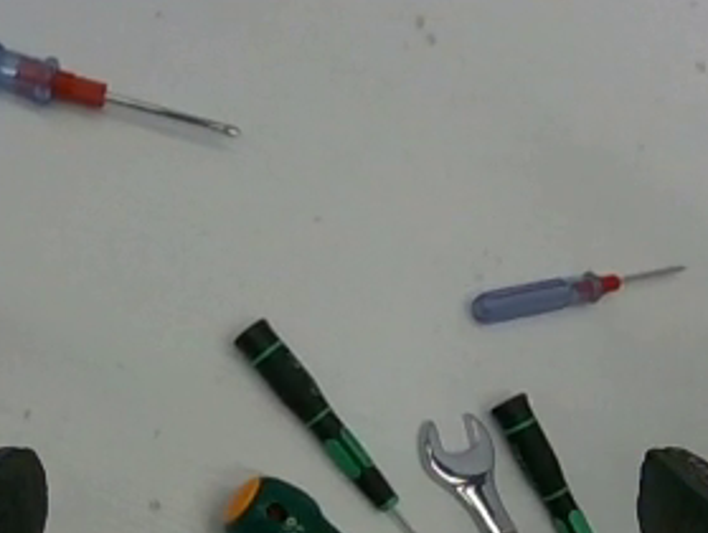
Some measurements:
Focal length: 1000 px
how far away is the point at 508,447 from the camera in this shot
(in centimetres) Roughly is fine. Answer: 45cm
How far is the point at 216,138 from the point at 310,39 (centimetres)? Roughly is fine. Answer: 8cm
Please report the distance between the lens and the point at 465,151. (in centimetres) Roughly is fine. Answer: 51cm
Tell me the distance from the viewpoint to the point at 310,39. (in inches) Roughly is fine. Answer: 20in
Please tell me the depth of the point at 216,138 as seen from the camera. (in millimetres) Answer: 468mm
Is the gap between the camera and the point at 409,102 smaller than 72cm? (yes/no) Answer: Yes
